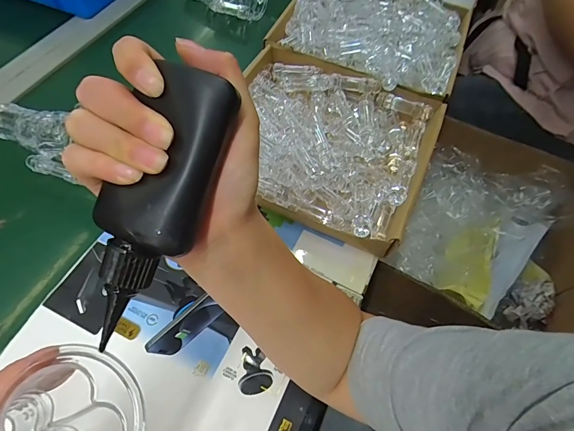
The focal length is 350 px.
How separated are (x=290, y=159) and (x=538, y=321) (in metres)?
0.527

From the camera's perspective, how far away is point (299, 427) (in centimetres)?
35.8

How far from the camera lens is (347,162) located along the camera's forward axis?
1.582 feet

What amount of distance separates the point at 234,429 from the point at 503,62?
3.063ft

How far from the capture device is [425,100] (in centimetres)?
55.3

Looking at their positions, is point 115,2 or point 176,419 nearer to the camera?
point 176,419

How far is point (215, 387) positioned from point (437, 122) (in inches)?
18.44

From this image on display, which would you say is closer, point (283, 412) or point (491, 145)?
point (283, 412)

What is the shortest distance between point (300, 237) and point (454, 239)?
0.421 meters

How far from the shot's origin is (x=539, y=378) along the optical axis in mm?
194

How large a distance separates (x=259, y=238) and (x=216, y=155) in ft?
0.190

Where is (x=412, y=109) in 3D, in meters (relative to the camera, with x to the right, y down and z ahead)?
(0.202, -0.172, 0.561)

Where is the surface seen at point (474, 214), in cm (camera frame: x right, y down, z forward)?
(39.7, -0.3, 73.3)

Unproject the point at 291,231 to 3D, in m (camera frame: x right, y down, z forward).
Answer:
(0.006, 0.022, 0.472)

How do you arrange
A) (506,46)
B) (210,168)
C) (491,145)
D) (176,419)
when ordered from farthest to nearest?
(506,46), (491,145), (176,419), (210,168)

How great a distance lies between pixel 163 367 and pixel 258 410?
0.113 meters

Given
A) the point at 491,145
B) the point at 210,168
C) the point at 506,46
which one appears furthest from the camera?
the point at 506,46

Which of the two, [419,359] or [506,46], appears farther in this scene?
[506,46]

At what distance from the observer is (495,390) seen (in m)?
0.208

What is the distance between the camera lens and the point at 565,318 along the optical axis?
569mm

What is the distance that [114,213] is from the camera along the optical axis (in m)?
0.173

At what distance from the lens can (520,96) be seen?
747 millimetres

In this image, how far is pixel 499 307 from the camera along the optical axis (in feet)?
2.150
